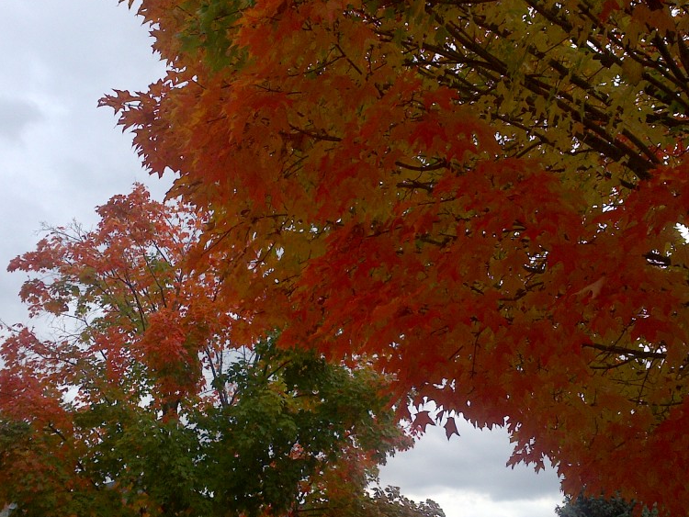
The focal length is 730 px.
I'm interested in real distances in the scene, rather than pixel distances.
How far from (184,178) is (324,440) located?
7.13 m

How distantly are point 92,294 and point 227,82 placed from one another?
33.2 feet

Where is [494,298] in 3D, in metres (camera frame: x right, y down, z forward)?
(0.74, 0.20, 3.62)

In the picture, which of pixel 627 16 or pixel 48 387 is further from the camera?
pixel 48 387

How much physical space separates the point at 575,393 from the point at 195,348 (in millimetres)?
7730

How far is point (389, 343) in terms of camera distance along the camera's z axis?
407 centimetres

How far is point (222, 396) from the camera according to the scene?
42.4 feet

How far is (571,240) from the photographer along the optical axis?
3.50m

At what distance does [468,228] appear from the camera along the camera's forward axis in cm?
408

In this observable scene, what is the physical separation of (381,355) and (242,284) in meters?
1.25

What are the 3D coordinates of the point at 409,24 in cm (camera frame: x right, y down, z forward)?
(36, -129, 410)

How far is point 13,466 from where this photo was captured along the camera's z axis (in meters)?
10.3

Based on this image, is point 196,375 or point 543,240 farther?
point 196,375

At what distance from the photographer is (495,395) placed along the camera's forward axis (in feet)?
12.6

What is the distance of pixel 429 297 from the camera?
150 inches

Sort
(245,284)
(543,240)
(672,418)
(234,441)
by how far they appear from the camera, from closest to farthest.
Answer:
(543,240)
(672,418)
(245,284)
(234,441)

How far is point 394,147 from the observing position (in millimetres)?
3960

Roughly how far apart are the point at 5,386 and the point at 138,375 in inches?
80.7

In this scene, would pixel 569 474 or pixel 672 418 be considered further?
pixel 569 474

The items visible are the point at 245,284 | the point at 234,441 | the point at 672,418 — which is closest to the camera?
the point at 672,418

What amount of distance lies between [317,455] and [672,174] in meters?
9.16

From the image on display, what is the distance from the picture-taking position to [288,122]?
397cm

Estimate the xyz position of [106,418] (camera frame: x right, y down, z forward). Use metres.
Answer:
(-3.64, 2.44, 10.88)
